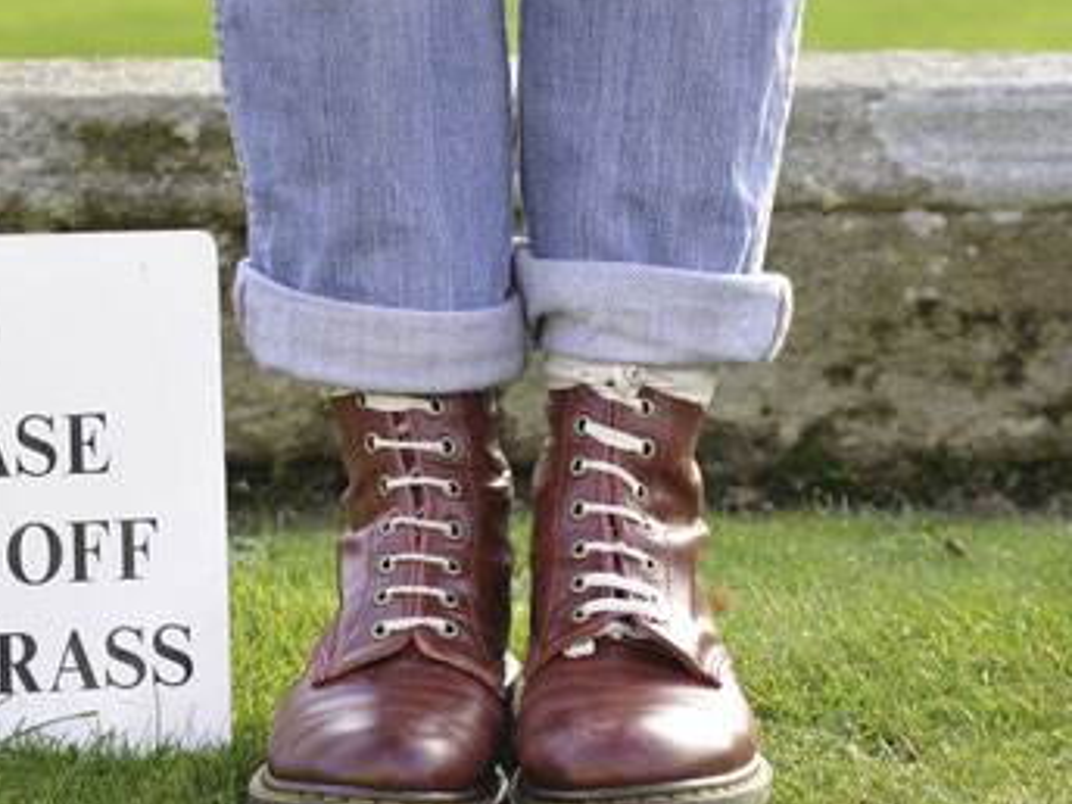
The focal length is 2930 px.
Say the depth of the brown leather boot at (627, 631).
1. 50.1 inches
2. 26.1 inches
1

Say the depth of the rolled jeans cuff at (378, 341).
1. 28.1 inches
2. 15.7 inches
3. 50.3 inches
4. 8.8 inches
3

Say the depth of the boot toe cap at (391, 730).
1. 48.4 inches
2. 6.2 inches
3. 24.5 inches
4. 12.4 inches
1

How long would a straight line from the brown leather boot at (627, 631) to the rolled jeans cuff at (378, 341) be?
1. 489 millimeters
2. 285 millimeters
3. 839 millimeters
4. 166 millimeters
4

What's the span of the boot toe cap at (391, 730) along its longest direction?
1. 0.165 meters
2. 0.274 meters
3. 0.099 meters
3

